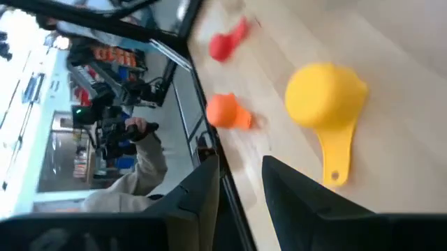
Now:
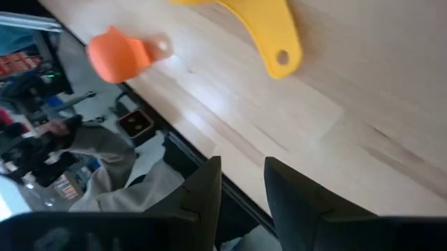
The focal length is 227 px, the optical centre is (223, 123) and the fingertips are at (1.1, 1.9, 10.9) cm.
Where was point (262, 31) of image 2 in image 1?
[330, 155]
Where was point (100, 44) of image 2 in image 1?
[222, 101]
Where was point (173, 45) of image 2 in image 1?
[268, 128]
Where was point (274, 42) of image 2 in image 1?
[334, 166]
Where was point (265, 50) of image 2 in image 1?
[326, 166]
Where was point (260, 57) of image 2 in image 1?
[322, 168]
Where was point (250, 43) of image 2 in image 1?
[320, 158]
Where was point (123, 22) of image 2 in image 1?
[242, 96]
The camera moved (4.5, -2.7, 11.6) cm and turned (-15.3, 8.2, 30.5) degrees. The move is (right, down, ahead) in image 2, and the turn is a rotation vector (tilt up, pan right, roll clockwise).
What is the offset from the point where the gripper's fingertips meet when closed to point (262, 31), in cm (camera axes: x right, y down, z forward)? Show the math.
Same point in image 1: (330, 155)
Lens distortion: small, but there's too little parallax to triangulate reliably
Depth by eye ~ 15.3 cm
Right of the camera = (x - centre x) * depth / focal length = (262 - 223) * 15.3 / 227 = 2.6 cm
Down from the camera = (y - centre y) * depth / focal length = (31 - 123) * 15.3 / 227 = -6.2 cm
From the fingertips = (right, down, depth) - fingertips = (2.6, -6.2, 15.3) - (1.1, 1.9, 10.9) = (1.5, -8.1, 4.4) cm
If I closed now, would that point be between the fingertips? no
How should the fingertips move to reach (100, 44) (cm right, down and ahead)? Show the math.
Same point in image 1: (222, 101)
Lens distortion: small
With the camera's turn undone = (222, 101) rotated by (15.3, -8.2, -30.5) degrees = (161, 52)
Shift in x = 161 - 100 = 61 px
Pixels from centre = 161 - 223 = -62 px
Depth = (focal length * move right - pixels from centre * move ahead) / shift = (227 * 4.5 - (-62) * 11.6) / 61 = (1021.5 - (-719.2)) / 61 = 1740.7 / 61 = 28.5 cm
Right of the camera = (x - centre x) * depth / focal length = (100 - 223) * 28.5 / 227 = -15.4 cm
Down from the camera = (y - centre y) * depth / focal length = (44 - 123) * 28.5 / 227 = -9.9 cm
From the fingertips = (right, down, depth) - fingertips = (-15.4, -9.9, 28.5) - (1.1, 1.9, 10.9) = (-16.5, -11.8, 17.6) cm
If I closed now, would that point be between the fingertips? no
